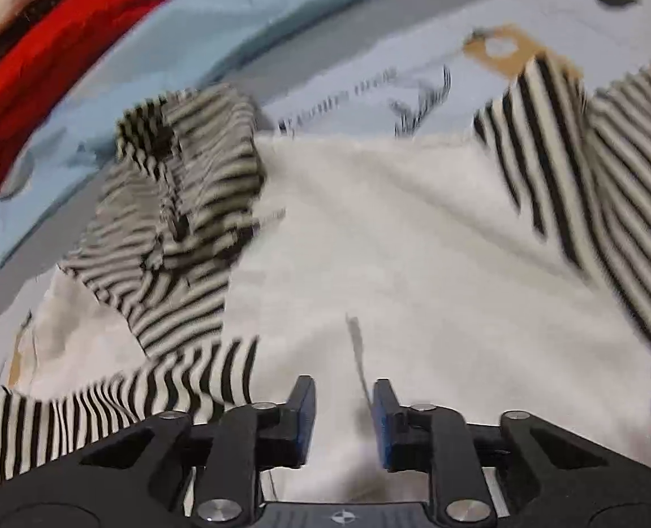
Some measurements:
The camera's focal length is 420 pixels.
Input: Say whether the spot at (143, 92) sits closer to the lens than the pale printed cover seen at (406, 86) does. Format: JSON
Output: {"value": false}
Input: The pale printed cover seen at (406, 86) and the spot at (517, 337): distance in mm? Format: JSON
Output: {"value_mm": 249}
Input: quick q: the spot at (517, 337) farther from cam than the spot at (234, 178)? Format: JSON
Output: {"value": false}
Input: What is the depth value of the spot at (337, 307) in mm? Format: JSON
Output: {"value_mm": 246}
